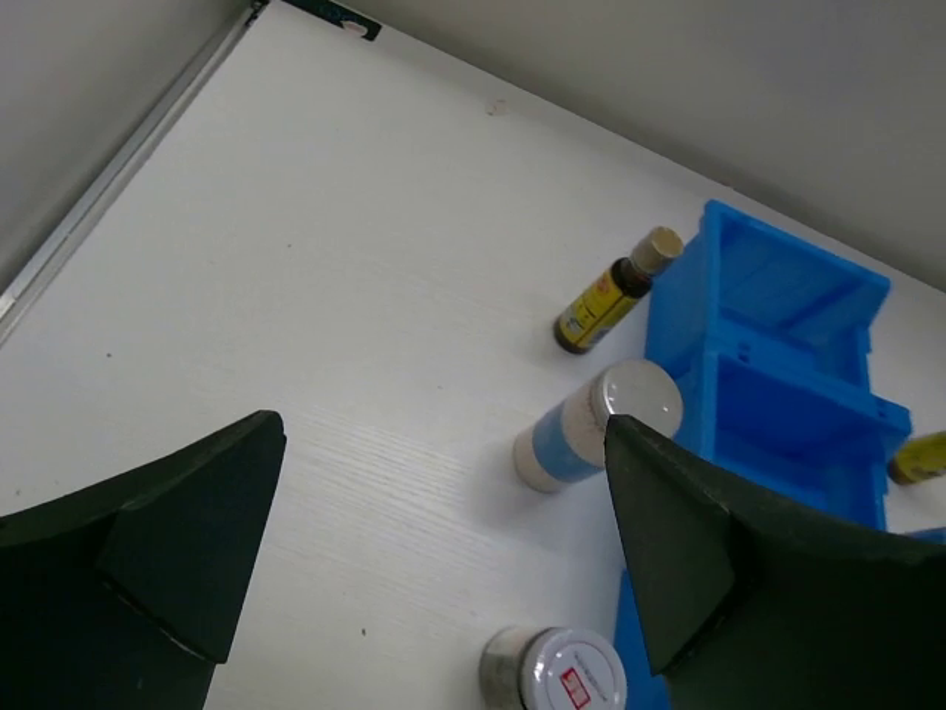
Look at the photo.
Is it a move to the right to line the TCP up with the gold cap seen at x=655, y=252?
yes
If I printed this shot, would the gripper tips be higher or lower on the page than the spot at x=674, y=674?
In the shot, the gripper tips appear higher than the spot at x=674, y=674.
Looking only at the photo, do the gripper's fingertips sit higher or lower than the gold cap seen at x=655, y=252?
The gripper's fingertips are lower in the photo.
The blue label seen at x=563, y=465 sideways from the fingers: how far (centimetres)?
8 cm to the right, more or less.
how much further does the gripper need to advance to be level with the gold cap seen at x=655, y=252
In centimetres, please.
Looks like 25 cm.
